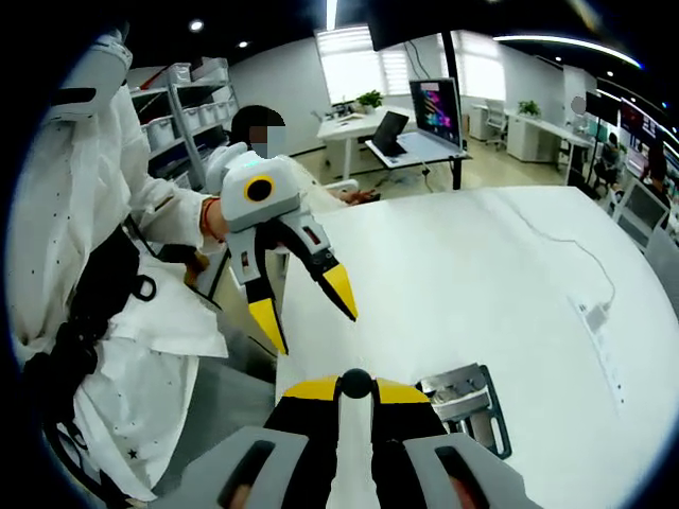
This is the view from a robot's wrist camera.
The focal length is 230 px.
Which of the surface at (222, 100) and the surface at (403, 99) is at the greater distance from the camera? The surface at (403, 99)
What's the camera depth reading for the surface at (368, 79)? 2972 mm
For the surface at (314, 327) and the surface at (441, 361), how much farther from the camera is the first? 83 mm
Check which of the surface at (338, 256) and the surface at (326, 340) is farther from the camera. The surface at (338, 256)
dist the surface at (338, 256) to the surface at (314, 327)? 178 mm
